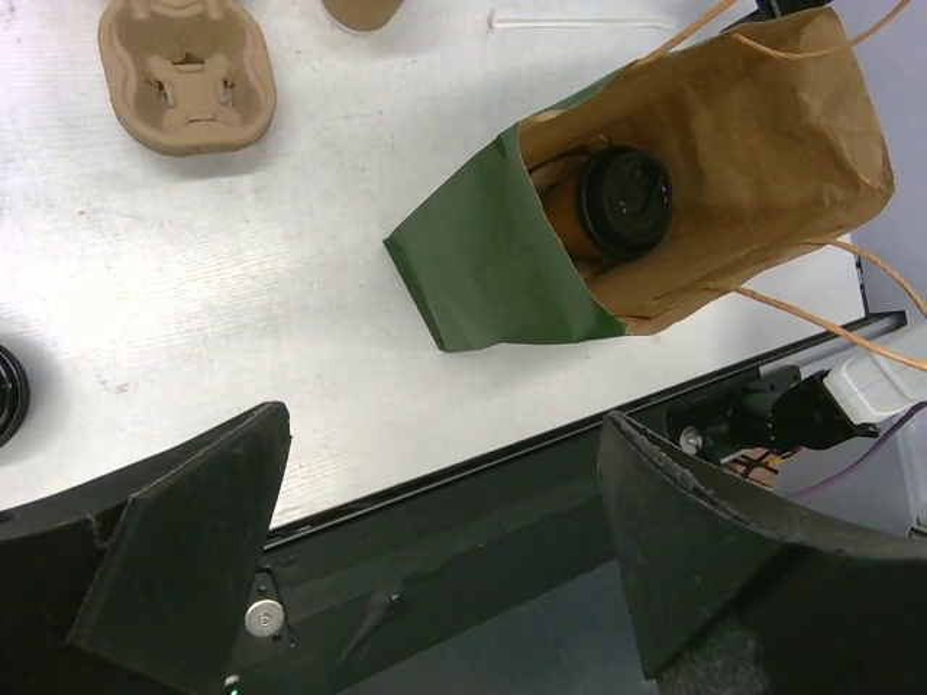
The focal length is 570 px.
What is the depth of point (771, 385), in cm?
64.6
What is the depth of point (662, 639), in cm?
10.0
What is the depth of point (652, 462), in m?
0.106
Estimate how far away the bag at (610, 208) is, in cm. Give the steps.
True span ~ 32.5 cm
Edge pixels: (420, 309), (861, 77)
Span in pixels = sqrt((861 - 420)**2 + (309 - 77)**2) = 498 px
Depth = focal length * true span / span in pixels = 570 * 32.5 / 498 = 37.2 cm
